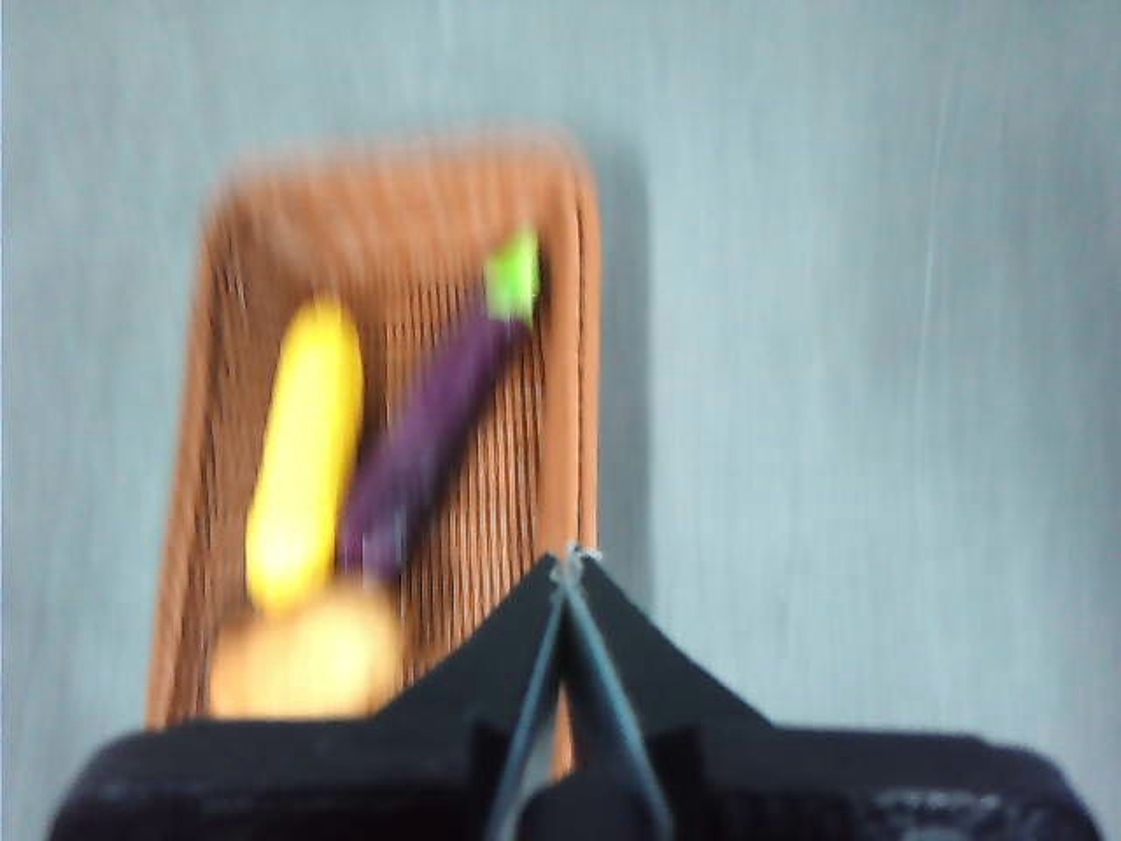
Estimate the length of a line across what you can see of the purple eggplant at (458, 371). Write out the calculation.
True size ≈ 17.8 cm
Edge pixels: (350, 572), (533, 233)
Size in pixels = √((533 − 350)² + (572 − 233)²) = 385 px
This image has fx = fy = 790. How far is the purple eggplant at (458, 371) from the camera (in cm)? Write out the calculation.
Depth = focal length × true size / size in pixels = 790 × 17.8 / 385 = 36.5 cm
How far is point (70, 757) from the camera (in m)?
0.40
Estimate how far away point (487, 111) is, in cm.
44.2
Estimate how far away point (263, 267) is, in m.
0.40
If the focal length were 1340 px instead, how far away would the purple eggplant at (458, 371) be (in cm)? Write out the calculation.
Depth = focal length × true size / size in pixels = 1340 × 17.8 / 385 = 62.0 cm
